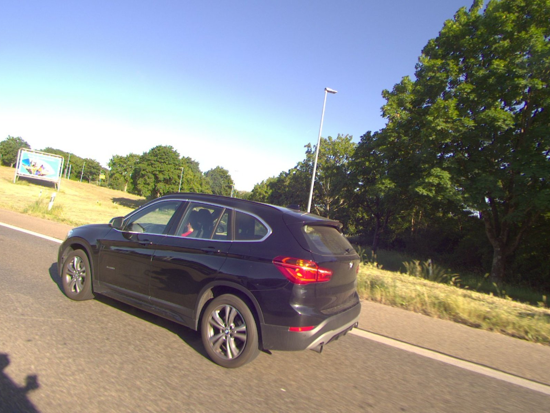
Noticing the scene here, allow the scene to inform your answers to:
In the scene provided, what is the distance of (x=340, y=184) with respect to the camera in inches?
1145

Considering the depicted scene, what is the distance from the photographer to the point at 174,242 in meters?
3.80

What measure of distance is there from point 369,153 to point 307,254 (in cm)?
2866

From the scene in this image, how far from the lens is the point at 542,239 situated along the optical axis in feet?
70.9

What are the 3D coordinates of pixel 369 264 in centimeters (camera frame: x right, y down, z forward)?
(79, 46, 281)

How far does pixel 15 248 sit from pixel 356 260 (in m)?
7.98

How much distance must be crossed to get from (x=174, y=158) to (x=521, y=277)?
6424 cm

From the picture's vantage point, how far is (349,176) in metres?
28.2

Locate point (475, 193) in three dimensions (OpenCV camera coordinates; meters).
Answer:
(10.25, -0.63, 17.12)

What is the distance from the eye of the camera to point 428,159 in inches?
751

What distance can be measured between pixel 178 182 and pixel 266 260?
234ft

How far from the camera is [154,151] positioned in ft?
233

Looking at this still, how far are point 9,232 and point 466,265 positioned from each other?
107ft

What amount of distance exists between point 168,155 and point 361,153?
51575 millimetres

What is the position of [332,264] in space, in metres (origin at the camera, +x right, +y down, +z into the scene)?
(0.49, 0.47, 2.83)

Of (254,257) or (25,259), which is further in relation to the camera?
(25,259)

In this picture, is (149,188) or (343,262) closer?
(343,262)

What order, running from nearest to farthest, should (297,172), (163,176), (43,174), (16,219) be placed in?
(16,219) → (297,172) → (163,176) → (43,174)

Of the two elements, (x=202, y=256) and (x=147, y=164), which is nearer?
(x=202, y=256)

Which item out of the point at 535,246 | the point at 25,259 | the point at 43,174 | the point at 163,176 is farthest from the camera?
the point at 43,174

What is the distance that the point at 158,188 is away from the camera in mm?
69385

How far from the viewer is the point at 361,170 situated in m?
28.0

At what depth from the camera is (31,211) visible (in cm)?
1608
